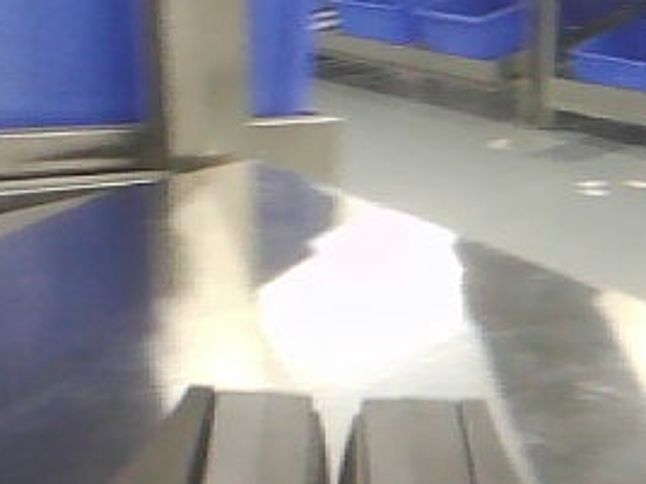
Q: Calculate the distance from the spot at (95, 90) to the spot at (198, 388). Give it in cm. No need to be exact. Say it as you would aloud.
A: sixty-four centimetres
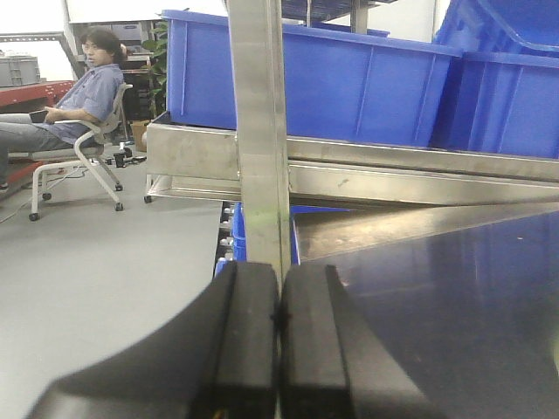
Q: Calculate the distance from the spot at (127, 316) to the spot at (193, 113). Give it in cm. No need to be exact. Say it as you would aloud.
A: one hundred twenty-seven centimetres
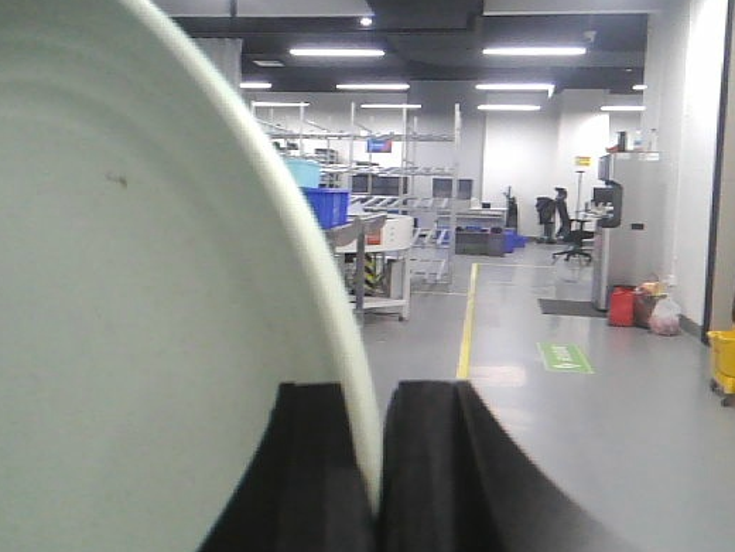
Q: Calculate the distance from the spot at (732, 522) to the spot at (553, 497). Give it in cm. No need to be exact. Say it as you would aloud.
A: two hundred thirty-five centimetres
